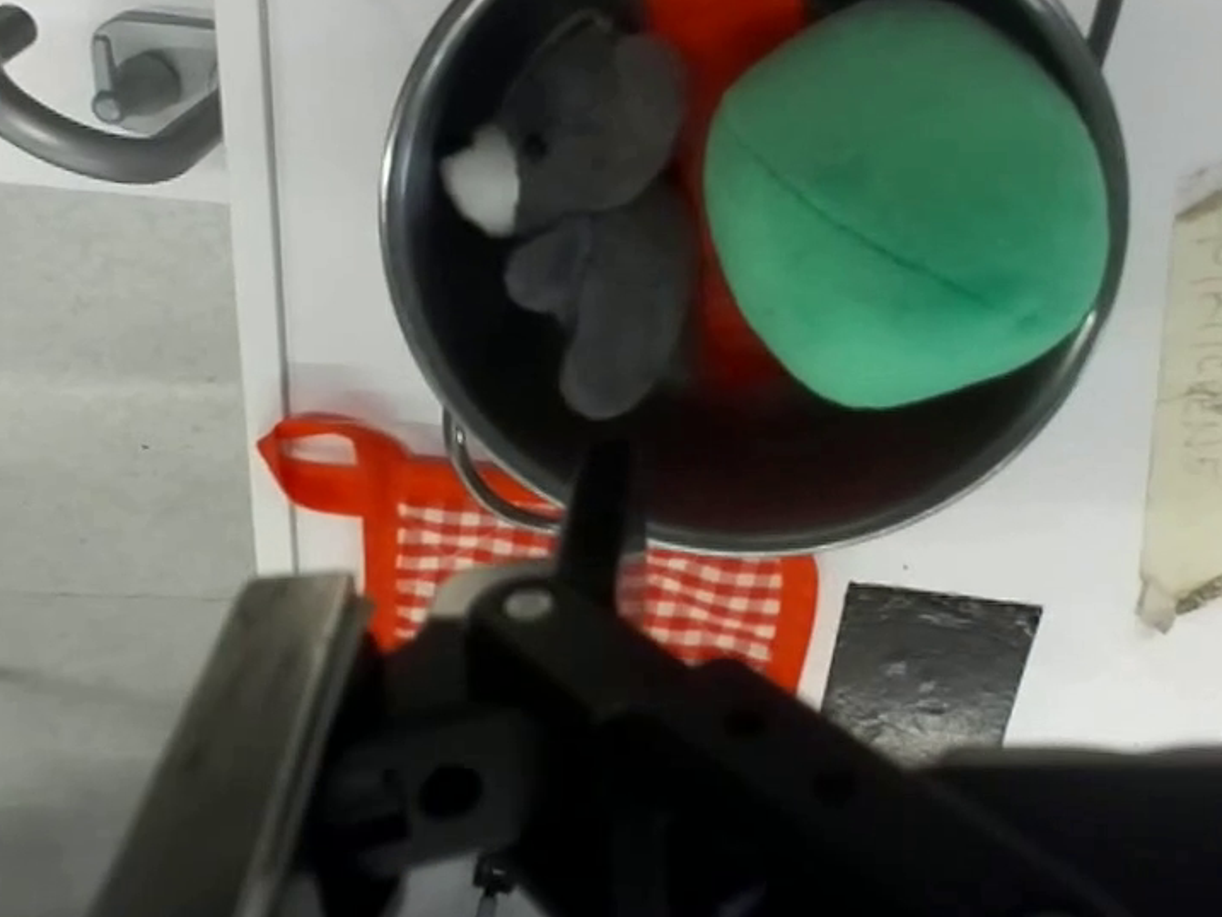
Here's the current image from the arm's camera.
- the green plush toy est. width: 5.9 centimeters
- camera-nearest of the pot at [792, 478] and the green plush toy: the green plush toy
